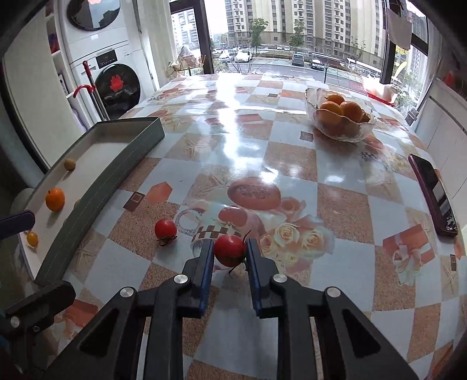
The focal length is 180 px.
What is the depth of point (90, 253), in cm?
14.8
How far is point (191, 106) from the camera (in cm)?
33.4
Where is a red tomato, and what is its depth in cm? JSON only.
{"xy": [230, 250], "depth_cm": 11.2}
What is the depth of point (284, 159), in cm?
20.6
